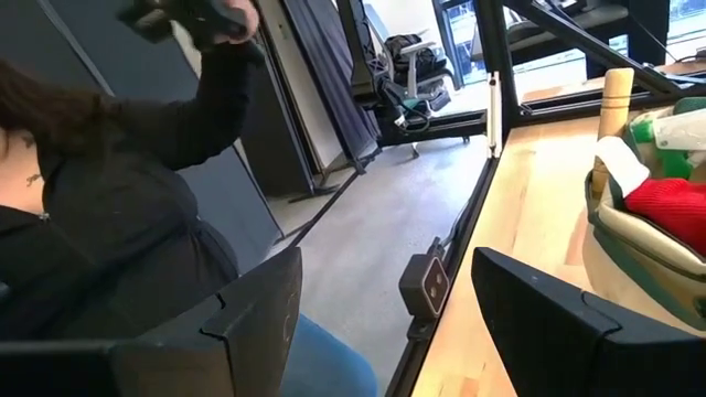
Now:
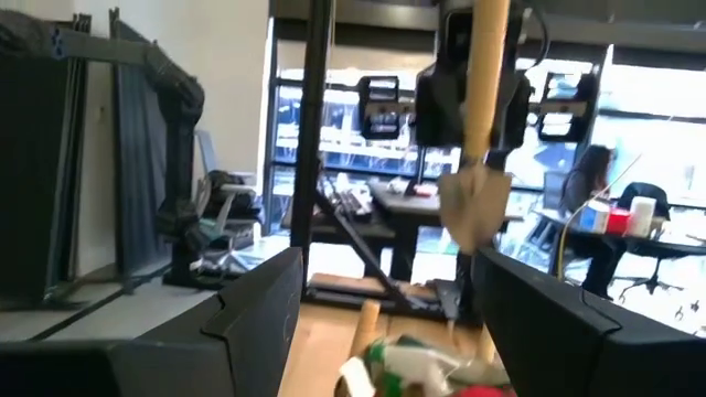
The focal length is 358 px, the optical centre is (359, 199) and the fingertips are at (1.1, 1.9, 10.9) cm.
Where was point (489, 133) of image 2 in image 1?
out of view
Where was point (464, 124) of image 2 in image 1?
out of view
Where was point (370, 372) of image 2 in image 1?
[636, 152]
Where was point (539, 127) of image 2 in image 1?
out of view
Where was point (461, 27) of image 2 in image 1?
out of view
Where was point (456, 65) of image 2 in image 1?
out of view
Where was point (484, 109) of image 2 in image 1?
out of view
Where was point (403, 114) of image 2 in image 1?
out of view
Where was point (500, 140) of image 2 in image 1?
out of view
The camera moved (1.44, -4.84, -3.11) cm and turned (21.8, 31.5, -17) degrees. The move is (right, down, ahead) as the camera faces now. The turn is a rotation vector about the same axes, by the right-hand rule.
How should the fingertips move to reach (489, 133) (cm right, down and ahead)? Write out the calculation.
In image 1: out of view, so can't triangulate
Depth ≈ 21.9 cm
Right of the camera = (x - centre x) · depth / focal length = (489 - 359) · 21.9 / 358 = 8.0 cm
Down from the camera = (y - centre y) · depth / focal length = (133 - 199) · 21.9 / 358 = -4.0 cm
Offset = (right, down, depth) - fingertips = (8.0, -4.0, 21.9) - (1.1, 1.9, 10.9) = (6.9, -5.9, 11.0) cm
Between the fingers? no
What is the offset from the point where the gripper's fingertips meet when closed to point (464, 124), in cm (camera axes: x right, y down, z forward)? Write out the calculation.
In image 1: out of view, so can't triangulate
Depth ≈ 22.2 cm
Right of the camera = (x - centre x) · depth / focal length = (464 - 359) · 22.2 / 358 = 6.5 cm
Down from the camera = (y - centre y) · depth / focal length = (124 - 199) · 22.2 / 358 = -4.7 cm
Offset = (right, down, depth) - fingertips = (6.5, -4.7, 22.2) - (1.1, 1.9, 10.9) = (5.4, -6.6, 11.3) cm
Between the fingers? no
